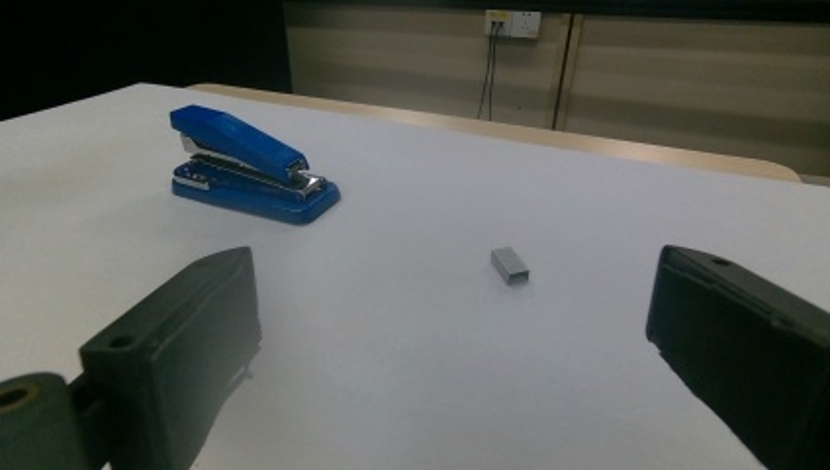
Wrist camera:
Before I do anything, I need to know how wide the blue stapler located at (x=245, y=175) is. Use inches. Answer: My estimate is 2.3 in.
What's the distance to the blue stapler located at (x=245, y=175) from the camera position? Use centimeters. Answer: I'd estimate 30.8 cm.
